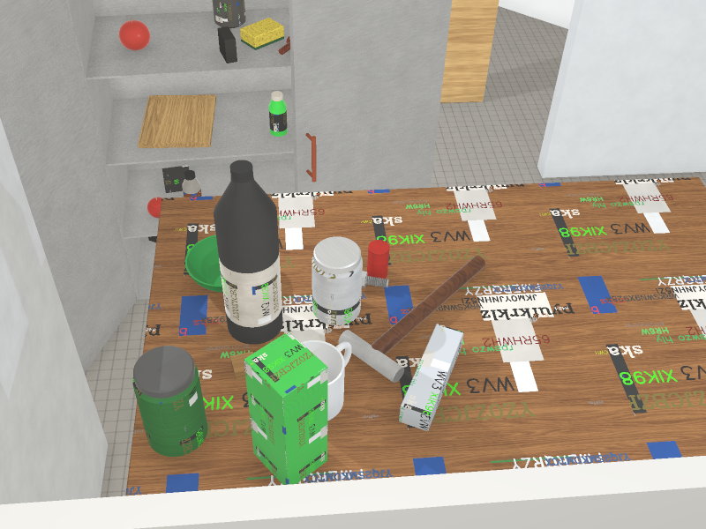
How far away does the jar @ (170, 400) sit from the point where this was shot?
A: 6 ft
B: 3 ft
B
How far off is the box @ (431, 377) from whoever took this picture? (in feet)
4 ft
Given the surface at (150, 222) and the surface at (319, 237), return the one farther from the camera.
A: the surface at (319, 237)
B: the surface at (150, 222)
B
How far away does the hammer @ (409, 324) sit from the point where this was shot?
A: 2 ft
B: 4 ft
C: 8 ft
B
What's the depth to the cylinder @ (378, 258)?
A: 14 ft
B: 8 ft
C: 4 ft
C
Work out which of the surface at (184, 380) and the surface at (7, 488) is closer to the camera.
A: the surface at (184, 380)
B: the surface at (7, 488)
A
